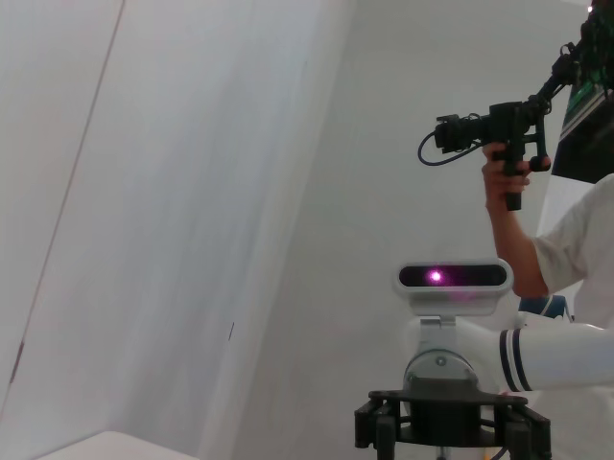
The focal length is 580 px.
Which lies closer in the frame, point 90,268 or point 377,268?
point 90,268

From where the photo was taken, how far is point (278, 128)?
1.203 m

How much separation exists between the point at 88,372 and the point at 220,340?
0.482 m

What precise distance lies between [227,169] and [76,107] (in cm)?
42.5

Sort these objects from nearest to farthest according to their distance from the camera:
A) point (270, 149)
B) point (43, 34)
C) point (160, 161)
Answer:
point (43, 34) < point (160, 161) < point (270, 149)

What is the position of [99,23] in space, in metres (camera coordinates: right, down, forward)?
(-0.197, -0.205, 0.576)

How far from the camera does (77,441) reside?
0.750 metres

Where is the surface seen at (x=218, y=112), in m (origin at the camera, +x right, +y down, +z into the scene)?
(-0.126, -0.184, 0.894)

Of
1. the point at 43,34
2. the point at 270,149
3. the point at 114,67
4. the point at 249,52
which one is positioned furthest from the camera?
the point at 270,149

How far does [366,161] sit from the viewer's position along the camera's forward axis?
159.1 centimetres

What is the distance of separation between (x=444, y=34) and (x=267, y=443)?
47.16 inches

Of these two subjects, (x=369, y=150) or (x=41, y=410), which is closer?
(x=41, y=410)

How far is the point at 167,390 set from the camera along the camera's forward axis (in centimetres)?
98.3

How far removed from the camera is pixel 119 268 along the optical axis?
72.3 cm

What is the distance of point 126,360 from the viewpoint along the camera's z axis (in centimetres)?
80.7

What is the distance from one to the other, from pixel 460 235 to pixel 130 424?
3.292 ft

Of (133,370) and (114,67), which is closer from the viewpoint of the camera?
(114,67)

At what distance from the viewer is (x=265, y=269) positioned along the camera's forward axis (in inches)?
54.57

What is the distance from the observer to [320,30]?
1.328 m

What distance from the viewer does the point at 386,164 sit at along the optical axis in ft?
5.211

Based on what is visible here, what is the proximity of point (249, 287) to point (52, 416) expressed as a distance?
0.654 meters

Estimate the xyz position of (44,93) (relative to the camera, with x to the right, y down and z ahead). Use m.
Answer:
(-0.228, -0.124, 0.525)

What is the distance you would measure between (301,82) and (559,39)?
785 mm
